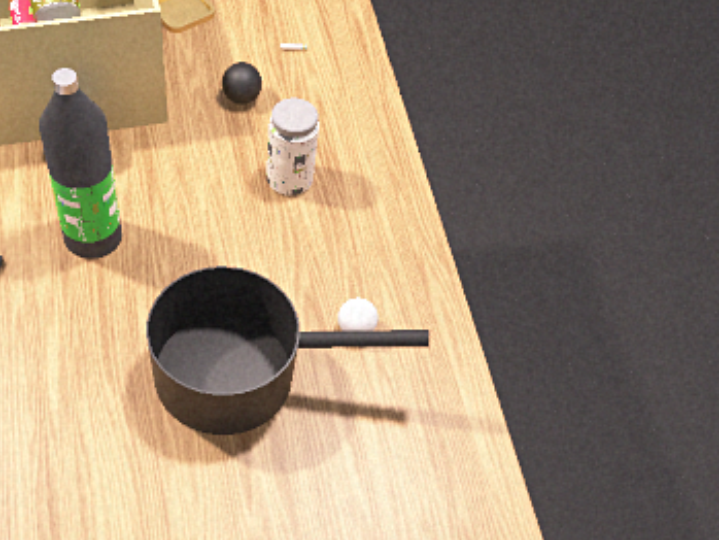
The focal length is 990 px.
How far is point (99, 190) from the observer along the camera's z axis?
4.467 ft

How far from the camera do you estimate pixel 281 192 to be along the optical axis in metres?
1.572

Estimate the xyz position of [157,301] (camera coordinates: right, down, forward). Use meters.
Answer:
(-0.268, 0.042, 1.298)

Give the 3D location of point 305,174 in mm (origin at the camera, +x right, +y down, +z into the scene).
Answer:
(-86, -145, 1549)

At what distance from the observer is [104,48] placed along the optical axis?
1.490 meters

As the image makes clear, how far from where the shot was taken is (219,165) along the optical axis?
63.01 inches

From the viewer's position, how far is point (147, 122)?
163.0cm

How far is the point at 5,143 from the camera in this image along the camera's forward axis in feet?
5.161

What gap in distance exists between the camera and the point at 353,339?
1.282 metres

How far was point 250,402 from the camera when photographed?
1258 millimetres

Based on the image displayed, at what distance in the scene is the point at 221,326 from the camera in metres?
1.414

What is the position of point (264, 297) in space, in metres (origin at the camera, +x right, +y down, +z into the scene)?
(-0.133, 0.039, 1.367)
